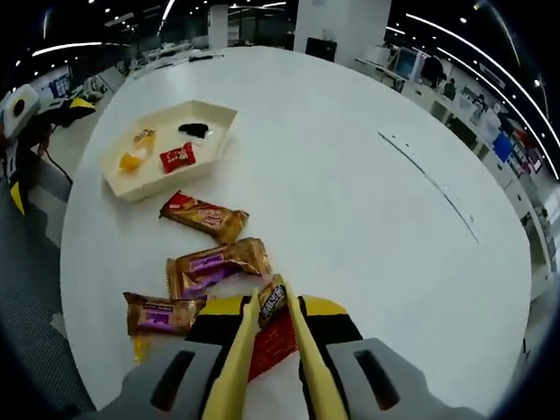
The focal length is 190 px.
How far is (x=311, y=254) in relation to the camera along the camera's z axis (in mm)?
166

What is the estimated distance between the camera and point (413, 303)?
139 mm

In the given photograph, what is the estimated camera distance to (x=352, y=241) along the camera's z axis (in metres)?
0.18

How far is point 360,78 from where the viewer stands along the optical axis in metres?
0.66

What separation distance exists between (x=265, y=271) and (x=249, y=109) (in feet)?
1.00

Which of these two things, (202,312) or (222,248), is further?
(222,248)

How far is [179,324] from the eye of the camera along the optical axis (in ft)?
0.33

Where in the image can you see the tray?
(125, 187)

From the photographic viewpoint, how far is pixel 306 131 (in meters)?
0.29

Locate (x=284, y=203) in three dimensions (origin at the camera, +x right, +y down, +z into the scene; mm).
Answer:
(5, -6, 196)

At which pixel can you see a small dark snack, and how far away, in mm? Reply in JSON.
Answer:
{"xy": [273, 301], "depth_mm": 118}

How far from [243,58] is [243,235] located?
0.96 metres

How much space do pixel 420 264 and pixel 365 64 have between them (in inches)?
112.94

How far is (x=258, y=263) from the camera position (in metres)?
0.14

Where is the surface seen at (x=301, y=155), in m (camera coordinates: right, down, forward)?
(0.028, -0.073, 0.247)

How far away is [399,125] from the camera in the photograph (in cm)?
37.7

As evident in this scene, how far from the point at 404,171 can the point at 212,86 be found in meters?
0.49

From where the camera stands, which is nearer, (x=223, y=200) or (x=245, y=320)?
(x=245, y=320)
